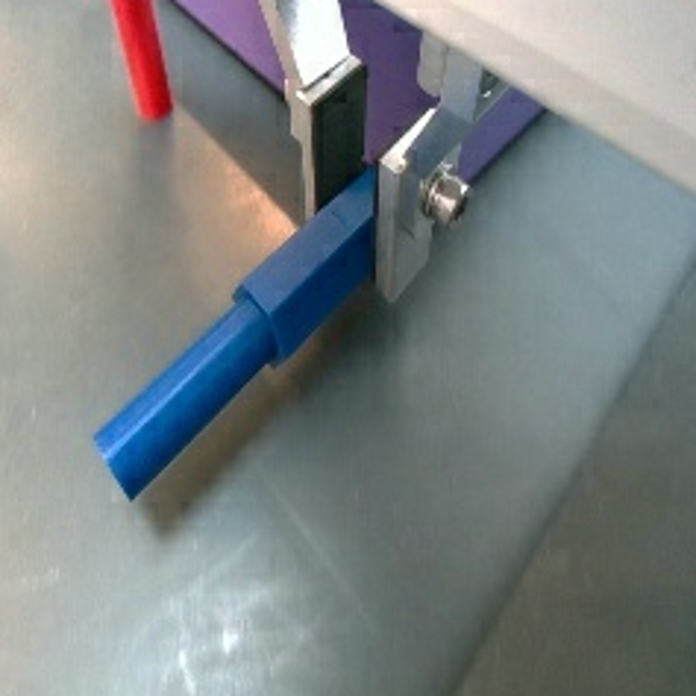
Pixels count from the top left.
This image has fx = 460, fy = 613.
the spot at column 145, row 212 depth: 17.3 centimeters
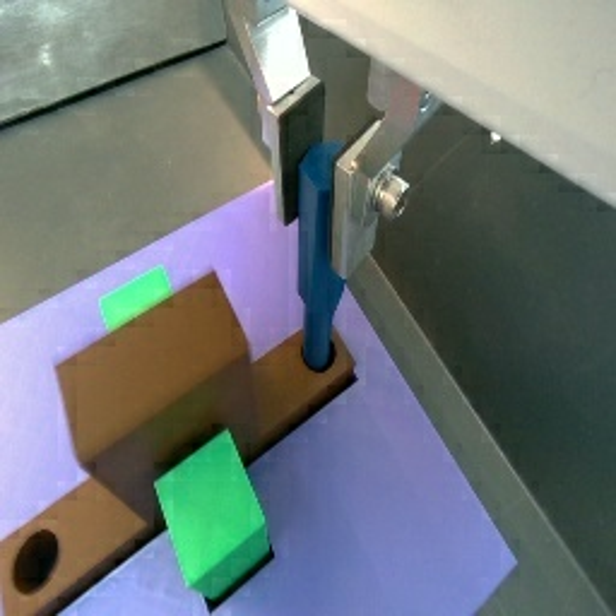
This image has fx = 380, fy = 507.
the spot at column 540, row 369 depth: 22.4 centimeters
